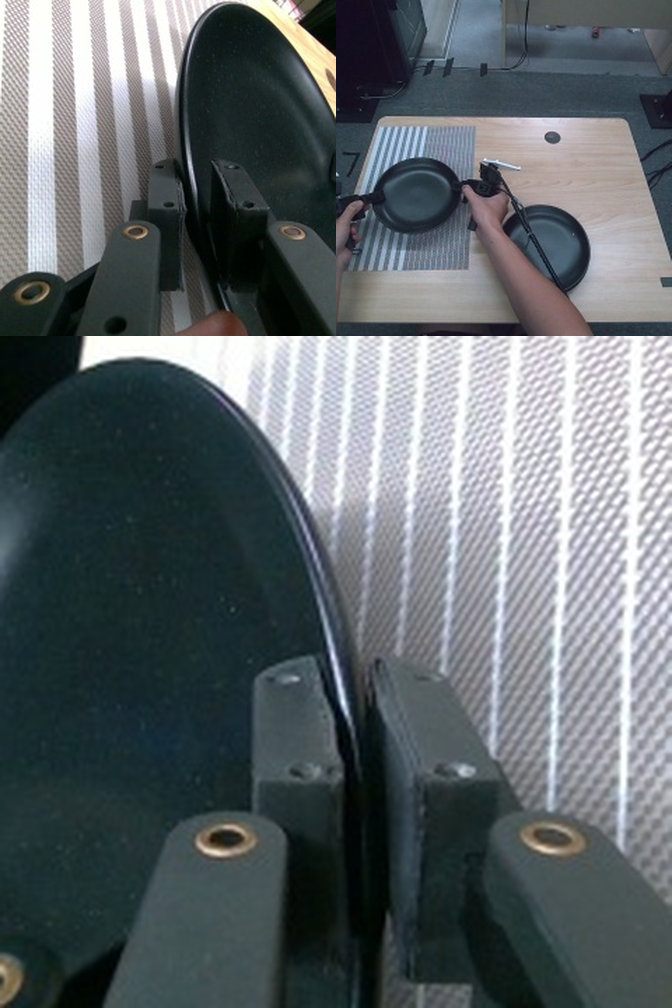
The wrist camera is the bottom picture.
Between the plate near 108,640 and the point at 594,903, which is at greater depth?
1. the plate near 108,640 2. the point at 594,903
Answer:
1.
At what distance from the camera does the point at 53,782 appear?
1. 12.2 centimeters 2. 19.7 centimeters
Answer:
2.
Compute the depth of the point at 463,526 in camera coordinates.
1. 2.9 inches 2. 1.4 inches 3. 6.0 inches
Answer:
3.
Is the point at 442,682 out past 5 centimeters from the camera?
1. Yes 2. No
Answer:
1.
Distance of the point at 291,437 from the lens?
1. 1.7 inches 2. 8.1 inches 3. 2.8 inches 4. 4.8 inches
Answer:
2.
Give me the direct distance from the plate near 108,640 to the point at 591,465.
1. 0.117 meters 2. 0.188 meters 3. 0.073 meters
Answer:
1.
